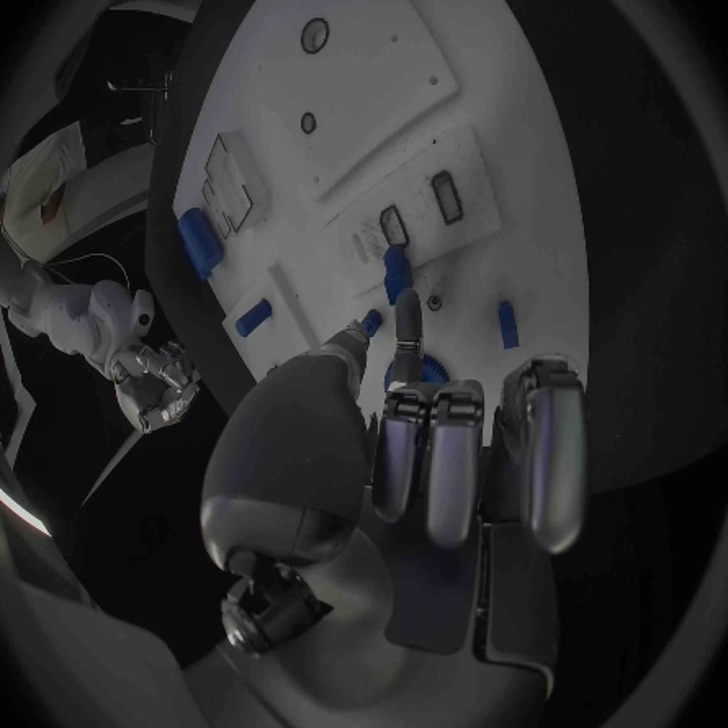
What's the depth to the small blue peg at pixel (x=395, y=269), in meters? I'd estimate 0.123 meters.
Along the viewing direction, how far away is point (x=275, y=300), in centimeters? Looks like 19.9 centimeters.
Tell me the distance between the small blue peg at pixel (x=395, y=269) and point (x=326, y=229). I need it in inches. ~2.4 inches
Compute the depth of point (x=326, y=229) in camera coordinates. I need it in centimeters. About 14.7 centimeters from the camera.
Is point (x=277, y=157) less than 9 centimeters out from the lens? no
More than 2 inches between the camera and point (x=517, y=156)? yes
